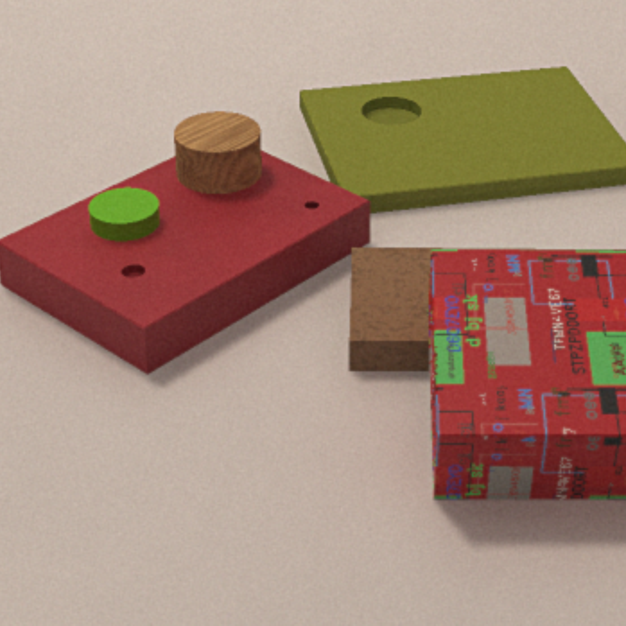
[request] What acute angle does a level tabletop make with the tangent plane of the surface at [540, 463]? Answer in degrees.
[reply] About 79 degrees
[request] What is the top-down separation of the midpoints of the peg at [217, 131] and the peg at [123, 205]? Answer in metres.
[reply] About 0.05 m
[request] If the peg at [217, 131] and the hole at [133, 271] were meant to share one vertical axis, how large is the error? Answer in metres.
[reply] About 0.07 m
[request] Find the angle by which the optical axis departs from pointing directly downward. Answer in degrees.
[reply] About 55 degrees
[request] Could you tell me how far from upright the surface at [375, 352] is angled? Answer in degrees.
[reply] About 0 degrees
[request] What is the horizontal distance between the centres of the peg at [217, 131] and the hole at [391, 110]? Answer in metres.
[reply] About 0.10 m
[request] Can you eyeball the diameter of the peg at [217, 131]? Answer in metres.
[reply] About 0.03 m
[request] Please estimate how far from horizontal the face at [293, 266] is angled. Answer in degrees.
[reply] About 90 degrees
